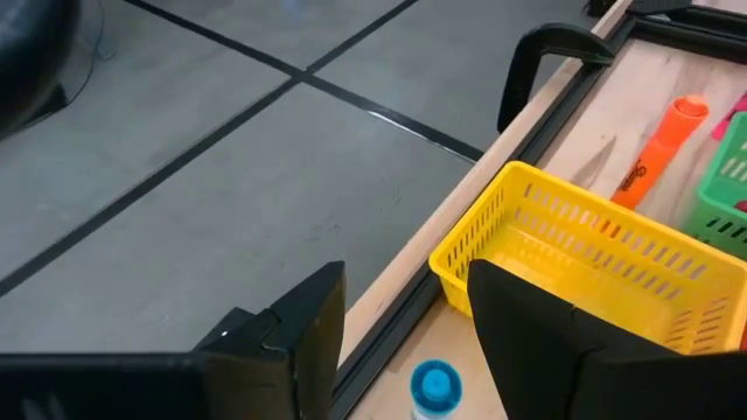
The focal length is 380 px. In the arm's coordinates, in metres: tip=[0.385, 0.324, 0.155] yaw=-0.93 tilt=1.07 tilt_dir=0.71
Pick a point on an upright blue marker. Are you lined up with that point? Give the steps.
Upright blue marker: at (435, 385)
Where the gripper would land if lowered straight down: (427, 414)
Gap right in the picture ≈ 0.005 m
Gap up in the picture ≈ -0.018 m (measured in the arm's xy plane; from this camera angle, the point appears above the landing spot)
Picture right, in the arm's axes = (cos(yaw), sin(yaw)) = (cos(-0.93), sin(-0.93)) = (0.598, -0.802)
Picture up, in the arm's axes = (-sin(yaw), cos(yaw)) = (0.802, 0.598)
Move = gap right × picture right + gap up × picture up = 0.005 × (0.598, -0.802) + (-0.018) × (0.802, 0.598) = (-0.011, -0.015) m
Goal = tip + move = (0.385, 0.324) + (-0.011, -0.015) = (0.374, 0.309) m
Length of the move = √((-0.011)² + (-0.015)²) = 0.019 m
Lined up (within 0.02 m)? 0.019 < 0.02, so yes
